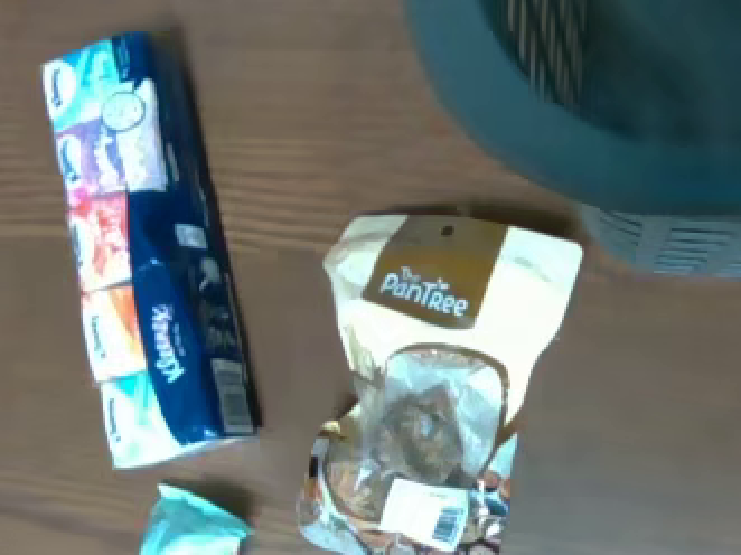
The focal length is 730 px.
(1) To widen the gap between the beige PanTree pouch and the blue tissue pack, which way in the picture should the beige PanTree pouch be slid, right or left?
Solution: right
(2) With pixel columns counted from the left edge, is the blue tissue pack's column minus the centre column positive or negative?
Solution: negative
